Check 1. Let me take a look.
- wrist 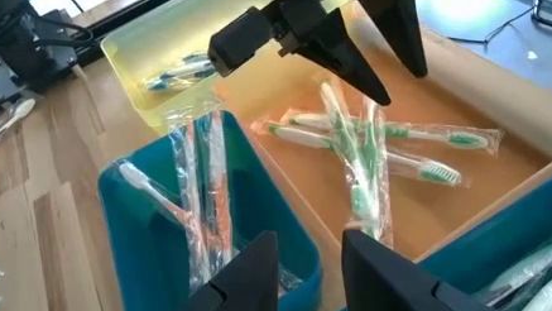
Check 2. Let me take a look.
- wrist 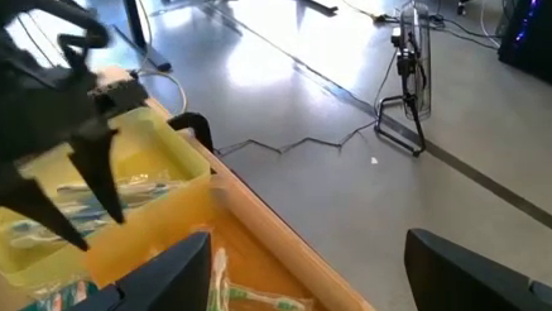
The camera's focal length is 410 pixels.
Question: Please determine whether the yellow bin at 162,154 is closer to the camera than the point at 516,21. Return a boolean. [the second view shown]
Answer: true

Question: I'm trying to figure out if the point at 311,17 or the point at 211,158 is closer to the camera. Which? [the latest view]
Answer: the point at 211,158

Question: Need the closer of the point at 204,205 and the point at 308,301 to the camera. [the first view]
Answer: the point at 308,301

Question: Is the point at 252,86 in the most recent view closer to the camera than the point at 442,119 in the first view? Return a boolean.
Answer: false

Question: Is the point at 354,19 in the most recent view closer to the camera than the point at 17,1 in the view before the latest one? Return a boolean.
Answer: false

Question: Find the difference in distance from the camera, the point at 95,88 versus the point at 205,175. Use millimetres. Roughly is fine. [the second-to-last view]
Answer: 239 mm

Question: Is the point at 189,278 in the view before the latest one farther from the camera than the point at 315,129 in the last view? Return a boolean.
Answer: false

